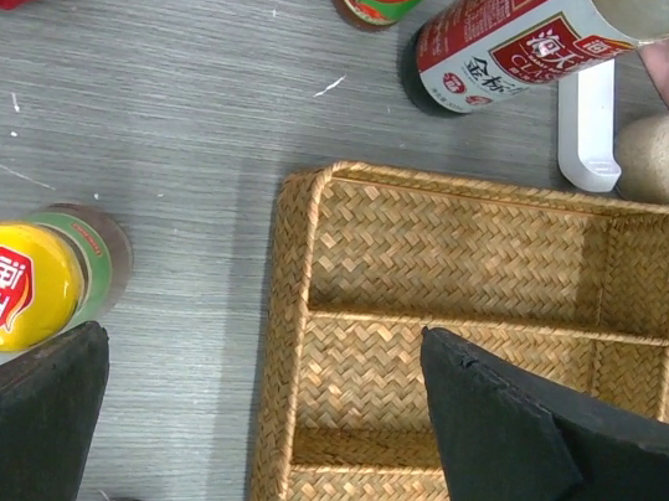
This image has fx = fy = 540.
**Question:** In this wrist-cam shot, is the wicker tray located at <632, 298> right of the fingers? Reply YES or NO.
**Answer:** YES.

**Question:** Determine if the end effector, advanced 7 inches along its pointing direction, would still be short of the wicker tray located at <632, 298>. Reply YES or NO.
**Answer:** NO.

